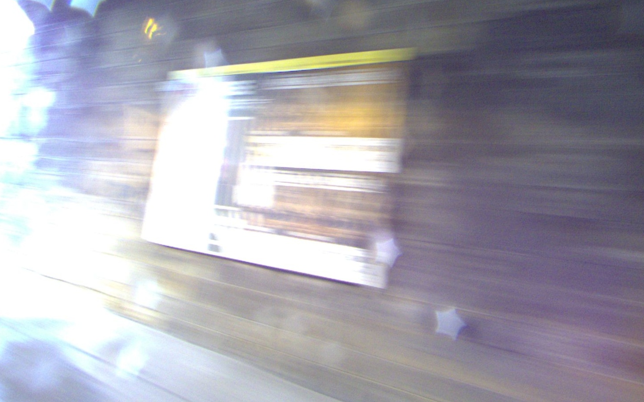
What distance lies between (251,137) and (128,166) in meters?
1.74

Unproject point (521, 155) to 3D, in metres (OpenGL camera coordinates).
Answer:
(1.30, 0.28, -2.97)

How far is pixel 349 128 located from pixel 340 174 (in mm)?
368

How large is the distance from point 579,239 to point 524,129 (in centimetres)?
75

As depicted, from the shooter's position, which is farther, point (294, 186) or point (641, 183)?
point (294, 186)

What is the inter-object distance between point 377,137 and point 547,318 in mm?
1651

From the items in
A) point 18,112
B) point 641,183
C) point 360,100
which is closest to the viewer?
point 641,183

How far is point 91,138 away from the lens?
527cm

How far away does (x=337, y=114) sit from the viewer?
11.8 ft

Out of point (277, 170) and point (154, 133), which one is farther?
point (154, 133)

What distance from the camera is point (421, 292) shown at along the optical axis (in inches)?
123

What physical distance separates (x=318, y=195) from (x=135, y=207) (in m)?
2.30

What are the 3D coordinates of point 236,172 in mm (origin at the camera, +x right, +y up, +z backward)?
(-805, 255, -4057)

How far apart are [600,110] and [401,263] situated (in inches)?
60.6

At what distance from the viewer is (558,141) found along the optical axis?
9.43 ft

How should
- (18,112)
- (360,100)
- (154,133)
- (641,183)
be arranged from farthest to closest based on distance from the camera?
(18,112), (154,133), (360,100), (641,183)

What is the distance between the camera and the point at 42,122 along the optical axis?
5792mm

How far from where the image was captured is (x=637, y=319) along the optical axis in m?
2.57

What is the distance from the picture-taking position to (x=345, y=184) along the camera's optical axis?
3.43m

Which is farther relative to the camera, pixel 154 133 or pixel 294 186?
pixel 154 133

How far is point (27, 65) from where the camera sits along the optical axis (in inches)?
245

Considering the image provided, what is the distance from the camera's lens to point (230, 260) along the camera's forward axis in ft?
12.8

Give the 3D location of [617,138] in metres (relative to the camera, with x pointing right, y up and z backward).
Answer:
(1.76, 0.36, -2.75)
